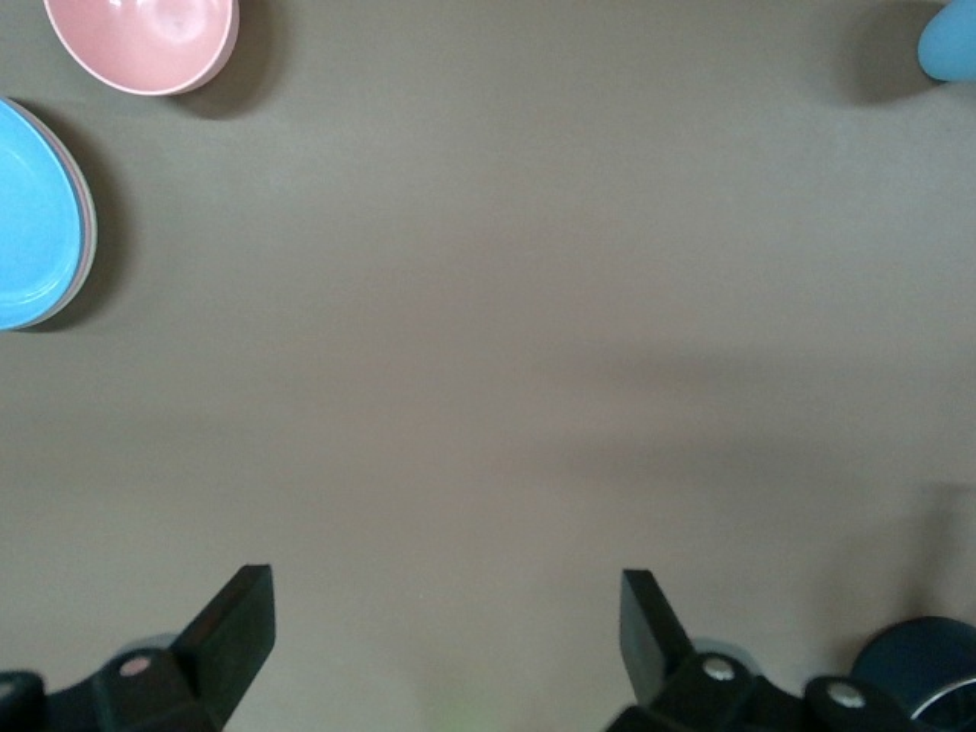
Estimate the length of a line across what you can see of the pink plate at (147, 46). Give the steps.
Actual span ≈ 12.1 cm
Opposite edges: (66, 48), (232, 48)
Span in the image = 232 - 66 = 166 px
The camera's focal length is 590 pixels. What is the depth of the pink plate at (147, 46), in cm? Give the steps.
Distance from the camera = focal length × actual span / span in the image = 590 × 12.1 / 166 = 43.0 cm
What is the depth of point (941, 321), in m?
0.526
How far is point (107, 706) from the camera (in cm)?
9.6
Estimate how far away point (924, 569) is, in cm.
58.6
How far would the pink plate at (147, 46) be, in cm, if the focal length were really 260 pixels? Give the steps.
Distance from the camera = focal length × actual span / span in the image = 260 × 12.1 / 166 = 19.0 cm
